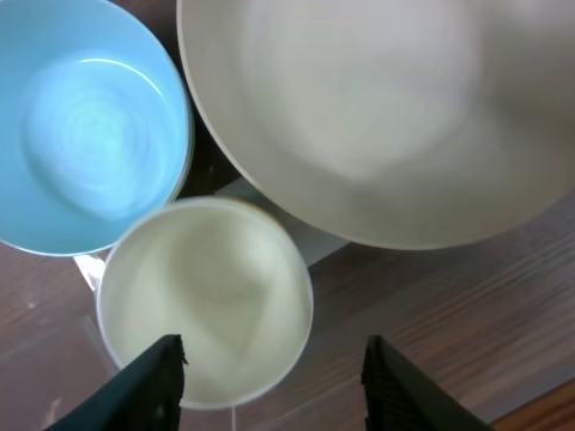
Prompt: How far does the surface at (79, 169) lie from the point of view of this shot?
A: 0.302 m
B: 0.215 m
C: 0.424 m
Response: B

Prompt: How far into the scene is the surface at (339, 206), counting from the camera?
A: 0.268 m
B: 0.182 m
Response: B

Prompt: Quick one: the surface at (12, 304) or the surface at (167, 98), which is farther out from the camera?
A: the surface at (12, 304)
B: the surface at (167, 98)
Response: A

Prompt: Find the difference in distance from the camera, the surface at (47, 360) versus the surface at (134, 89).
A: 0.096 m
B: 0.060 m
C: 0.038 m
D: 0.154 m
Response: C

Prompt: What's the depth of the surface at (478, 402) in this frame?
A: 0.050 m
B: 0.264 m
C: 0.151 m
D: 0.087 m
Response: B

